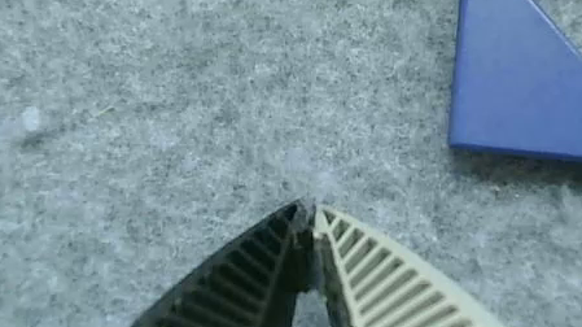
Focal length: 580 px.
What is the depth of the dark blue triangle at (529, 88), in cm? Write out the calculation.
Real size ~ 3.1 cm
Edges: (463, 147), (575, 48)
Size in the image = sqrt((575 - 463)**2 + (147 - 48)**2) = 149 px
Distance from the camera = focal length * real size / size in the image = 580 * 3.1 / 149 = 12.1 cm
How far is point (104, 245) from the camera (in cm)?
13.5
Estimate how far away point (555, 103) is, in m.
0.121
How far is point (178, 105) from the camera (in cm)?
13.7
